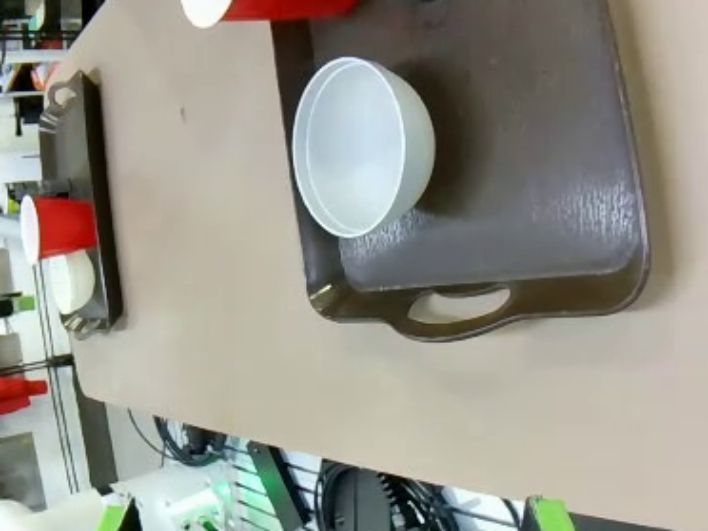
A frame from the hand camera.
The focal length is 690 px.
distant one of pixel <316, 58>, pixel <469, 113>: pixel <316, 58>
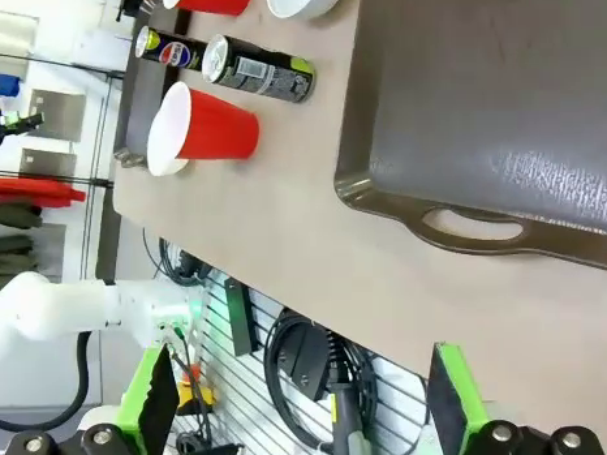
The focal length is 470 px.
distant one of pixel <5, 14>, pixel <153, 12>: pixel <5, 14>
